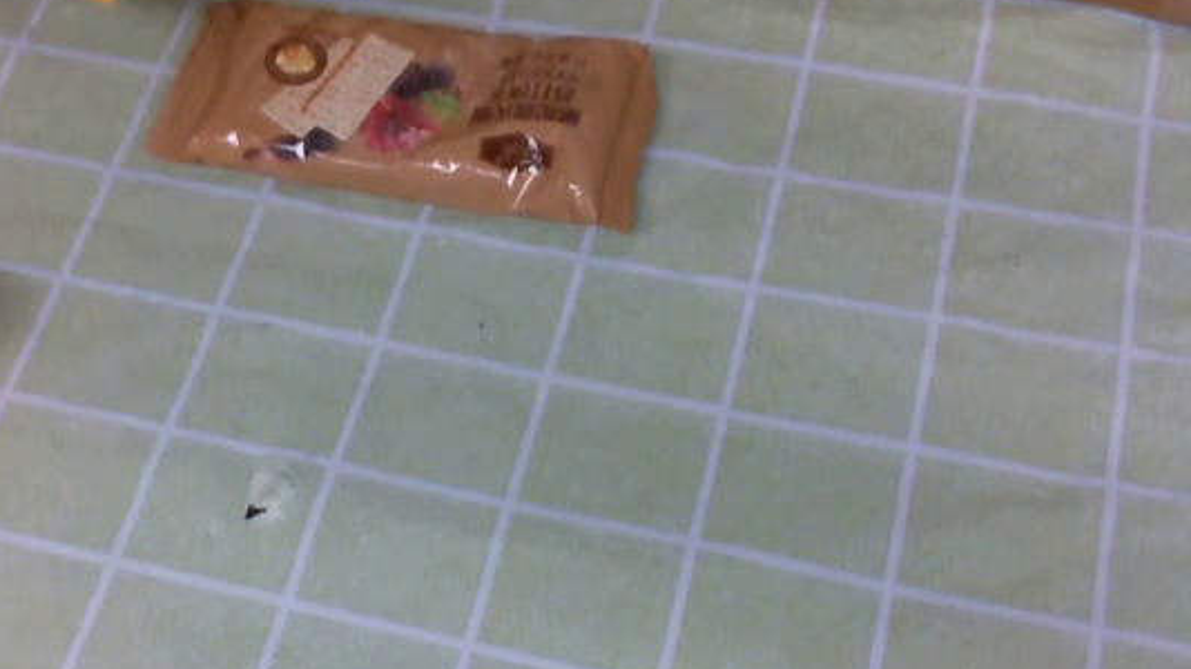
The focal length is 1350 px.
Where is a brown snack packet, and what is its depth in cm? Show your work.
Position in the image: (494, 123)
Opposite edges: (174, 80), (647, 138)
Apparent size = √((647 − 174)² + (138 − 80)²) = 477 px
Physical size ≈ 14.1 cm
Depth = focal length × physical size ÷ apparent size = 1350 × 14.1 ÷ 477 = 39.9 cm
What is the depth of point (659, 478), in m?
0.348
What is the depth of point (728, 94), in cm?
40.0
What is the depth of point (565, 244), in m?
0.382
